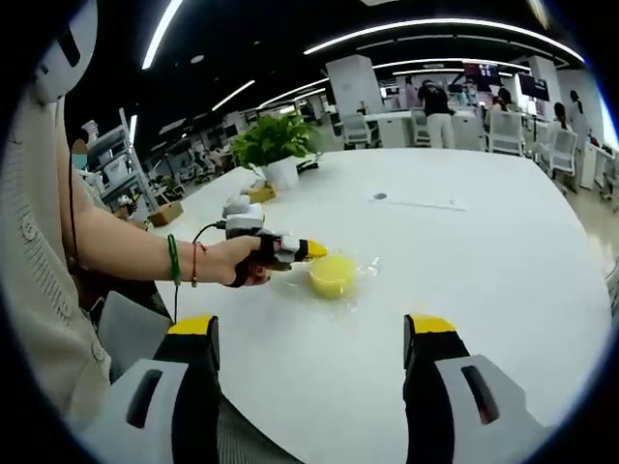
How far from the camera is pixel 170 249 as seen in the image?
0.243 meters

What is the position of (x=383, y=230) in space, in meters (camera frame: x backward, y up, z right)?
(-0.442, -0.005, 0.164)

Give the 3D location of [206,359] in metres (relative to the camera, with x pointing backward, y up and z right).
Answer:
(-0.065, -0.056, -0.044)

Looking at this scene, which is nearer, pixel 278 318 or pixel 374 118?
pixel 278 318

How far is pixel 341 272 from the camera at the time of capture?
0.321 meters

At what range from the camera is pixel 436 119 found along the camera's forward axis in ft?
6.661

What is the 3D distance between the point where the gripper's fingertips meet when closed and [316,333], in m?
0.182

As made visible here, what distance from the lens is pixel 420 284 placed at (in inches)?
11.49

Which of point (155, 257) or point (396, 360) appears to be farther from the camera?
point (155, 257)

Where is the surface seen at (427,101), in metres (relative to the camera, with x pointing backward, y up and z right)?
(-1.981, 1.669, 1.544)

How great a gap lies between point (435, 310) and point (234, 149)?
874 millimetres

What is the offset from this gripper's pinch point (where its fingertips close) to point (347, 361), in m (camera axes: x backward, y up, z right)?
(-0.099, -0.121, 0.038)

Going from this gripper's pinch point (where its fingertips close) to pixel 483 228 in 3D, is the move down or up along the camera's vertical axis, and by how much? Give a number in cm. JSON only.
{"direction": "up", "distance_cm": 5.5}

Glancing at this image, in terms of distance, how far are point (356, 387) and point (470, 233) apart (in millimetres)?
369

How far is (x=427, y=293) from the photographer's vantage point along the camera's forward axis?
0.272 metres

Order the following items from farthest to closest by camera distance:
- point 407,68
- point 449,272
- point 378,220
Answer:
point 407,68 > point 378,220 > point 449,272

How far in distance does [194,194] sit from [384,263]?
5.499 feet

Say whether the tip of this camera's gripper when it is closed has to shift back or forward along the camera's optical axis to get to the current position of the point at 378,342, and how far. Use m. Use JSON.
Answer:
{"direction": "forward", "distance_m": 0.108}

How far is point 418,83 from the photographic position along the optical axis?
3.711m

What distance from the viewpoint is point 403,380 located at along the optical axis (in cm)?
17.7

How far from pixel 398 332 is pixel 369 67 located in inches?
246.25

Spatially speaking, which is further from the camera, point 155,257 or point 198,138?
point 198,138

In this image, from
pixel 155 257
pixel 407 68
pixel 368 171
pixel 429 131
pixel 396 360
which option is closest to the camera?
pixel 396 360

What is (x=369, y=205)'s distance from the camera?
0.553 m

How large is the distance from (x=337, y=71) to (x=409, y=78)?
204.4 cm

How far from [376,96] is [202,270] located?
594.7cm

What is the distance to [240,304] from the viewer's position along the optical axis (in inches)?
14.59
